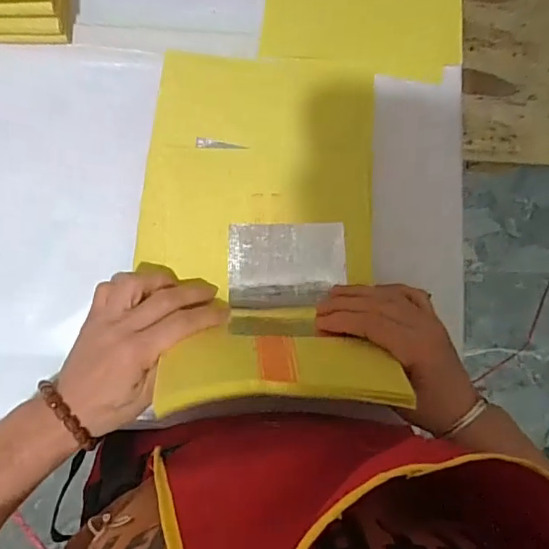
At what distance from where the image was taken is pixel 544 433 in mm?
1424

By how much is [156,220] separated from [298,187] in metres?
0.11

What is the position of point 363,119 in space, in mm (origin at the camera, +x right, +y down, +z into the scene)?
(72, -124, 424)

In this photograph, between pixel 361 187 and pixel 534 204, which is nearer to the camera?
pixel 361 187

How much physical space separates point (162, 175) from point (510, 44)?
1209mm

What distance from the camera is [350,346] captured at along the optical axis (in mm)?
354

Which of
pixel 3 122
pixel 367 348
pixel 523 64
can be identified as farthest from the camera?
pixel 523 64

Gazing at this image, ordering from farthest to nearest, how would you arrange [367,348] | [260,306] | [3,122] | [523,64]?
1. [523,64]
2. [3,122]
3. [260,306]
4. [367,348]

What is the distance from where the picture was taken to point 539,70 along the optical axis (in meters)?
1.37

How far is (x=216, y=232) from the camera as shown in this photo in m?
0.41

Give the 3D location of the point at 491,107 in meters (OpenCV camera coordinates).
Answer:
(0.532, -0.410, 1.300)

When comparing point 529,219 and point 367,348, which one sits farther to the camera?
point 529,219

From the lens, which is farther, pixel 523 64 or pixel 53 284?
pixel 523 64

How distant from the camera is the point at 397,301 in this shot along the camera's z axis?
0.38m

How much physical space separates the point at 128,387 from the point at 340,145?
24.2 cm

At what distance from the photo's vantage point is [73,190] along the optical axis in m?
0.47

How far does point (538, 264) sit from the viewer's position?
4.687ft

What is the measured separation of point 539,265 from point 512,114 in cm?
41.1

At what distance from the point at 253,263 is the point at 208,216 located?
5.1 cm

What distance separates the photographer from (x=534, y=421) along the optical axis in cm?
142.4

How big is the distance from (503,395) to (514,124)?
27.88 inches

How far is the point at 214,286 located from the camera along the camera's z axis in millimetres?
405

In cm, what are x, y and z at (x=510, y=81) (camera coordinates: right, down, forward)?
(59.9, -49.1, 134.7)
